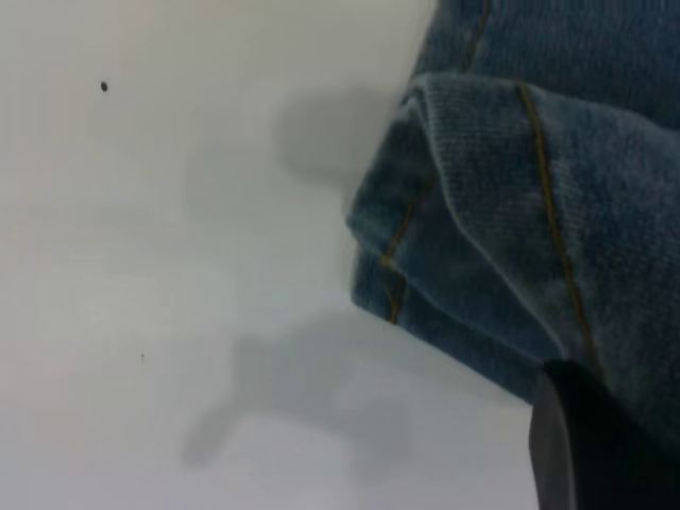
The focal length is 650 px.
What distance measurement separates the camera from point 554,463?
0.111m

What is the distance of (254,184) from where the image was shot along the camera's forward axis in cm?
21.9

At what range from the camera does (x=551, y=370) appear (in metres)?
0.122

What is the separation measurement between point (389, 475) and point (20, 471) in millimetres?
135

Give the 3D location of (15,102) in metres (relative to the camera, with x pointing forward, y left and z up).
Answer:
(0.240, 0.121, 0.058)

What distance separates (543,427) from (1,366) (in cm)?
20.1

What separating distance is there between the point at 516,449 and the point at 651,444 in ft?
0.353

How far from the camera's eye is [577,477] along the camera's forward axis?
0.290 feet

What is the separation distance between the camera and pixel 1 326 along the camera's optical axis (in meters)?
0.239

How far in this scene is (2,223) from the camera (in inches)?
9.36

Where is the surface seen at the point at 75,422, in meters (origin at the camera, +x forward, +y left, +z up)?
(0.234, 0.096, -0.057)

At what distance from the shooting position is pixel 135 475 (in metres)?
0.229

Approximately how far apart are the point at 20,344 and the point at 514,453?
176mm

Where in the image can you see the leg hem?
[499,213]

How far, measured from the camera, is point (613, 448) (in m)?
0.096
